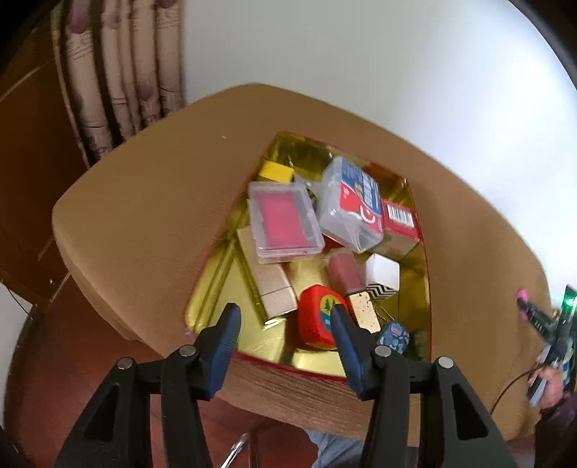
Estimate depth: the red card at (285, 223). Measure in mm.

199 mm.

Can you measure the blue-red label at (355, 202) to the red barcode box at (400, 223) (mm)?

63 mm.

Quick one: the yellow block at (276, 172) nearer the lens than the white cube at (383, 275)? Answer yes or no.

No.

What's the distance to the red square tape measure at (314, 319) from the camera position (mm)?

161 mm.

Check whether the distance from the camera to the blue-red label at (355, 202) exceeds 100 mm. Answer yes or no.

Yes.

